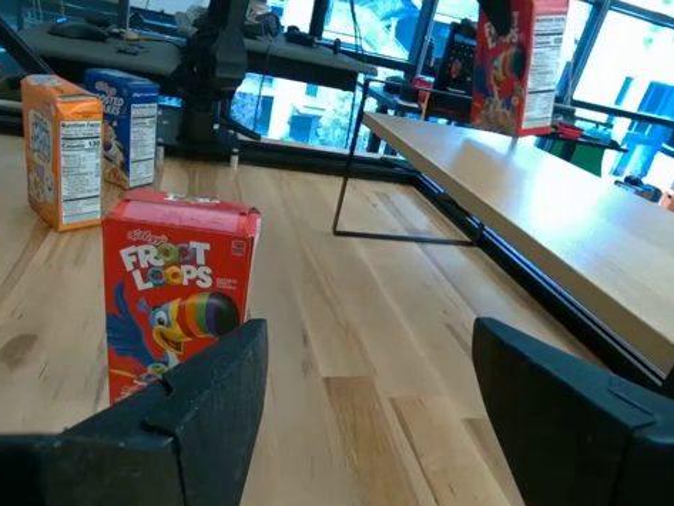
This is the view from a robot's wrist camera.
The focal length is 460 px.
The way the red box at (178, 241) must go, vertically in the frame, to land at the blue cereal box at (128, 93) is up.
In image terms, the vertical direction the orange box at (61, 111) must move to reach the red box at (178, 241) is down.
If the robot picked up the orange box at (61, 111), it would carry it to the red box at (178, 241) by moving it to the right in the frame.
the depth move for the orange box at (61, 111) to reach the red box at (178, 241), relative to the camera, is closer
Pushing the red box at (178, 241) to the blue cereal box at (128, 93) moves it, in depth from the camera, farther
